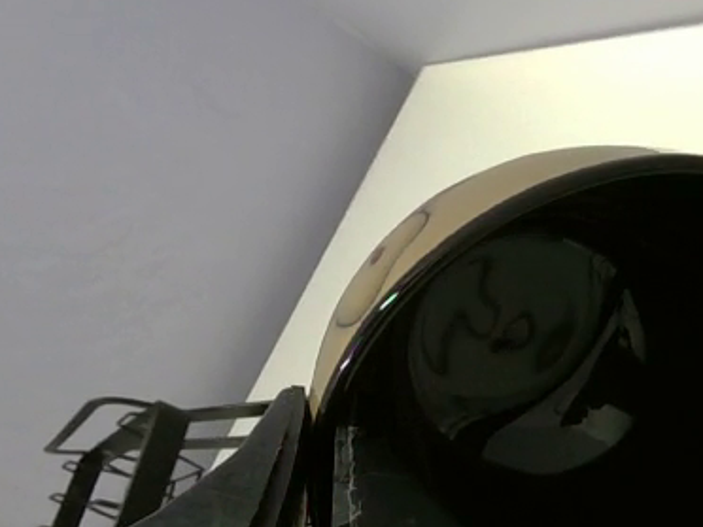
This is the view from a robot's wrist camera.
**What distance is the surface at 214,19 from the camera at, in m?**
0.647 m

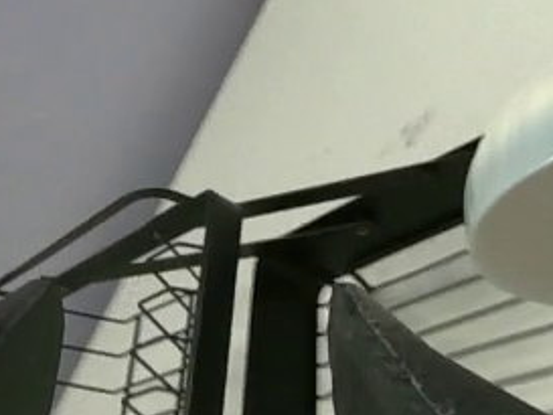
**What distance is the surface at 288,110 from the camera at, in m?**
0.594 m

